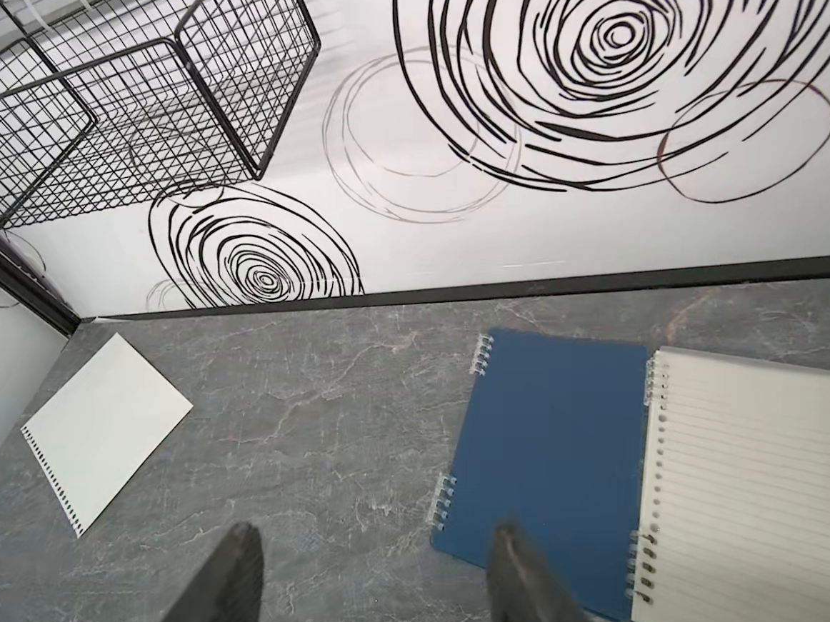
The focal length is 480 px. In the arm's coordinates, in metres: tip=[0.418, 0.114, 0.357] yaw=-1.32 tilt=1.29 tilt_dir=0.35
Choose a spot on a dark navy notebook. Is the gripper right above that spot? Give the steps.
Dark navy notebook: pixel (550, 467)
Going straight down, the gripper lands: below the picture
Gap right in the picture ≈ 0.046 m
Gap up in the picture ≈ 0.159 m
Picture right, in the arm's axes = (cos(yaw), sin(yaw)) = (cos(-1.32), sin(-1.32)) = (0.248, -0.969)
Picture up, in the arm's axes = (-sin(yaw), cos(yaw)) = (0.969, 0.248)
Move = gap right * picture right + gap up * picture up = 0.046 * (0.248, -0.969) + 0.159 * (0.969, 0.248) = (0.165, -0.005) m
New position = tip + move = (0.418, 0.114) + (0.165, -0.005) = (0.583, 0.109) m
Length of the move = sqrt(0.165^2 + (-0.005)^2) = 0.165 m
Lined up (within 0.02 m)? 0.165 >= 0.02, so no
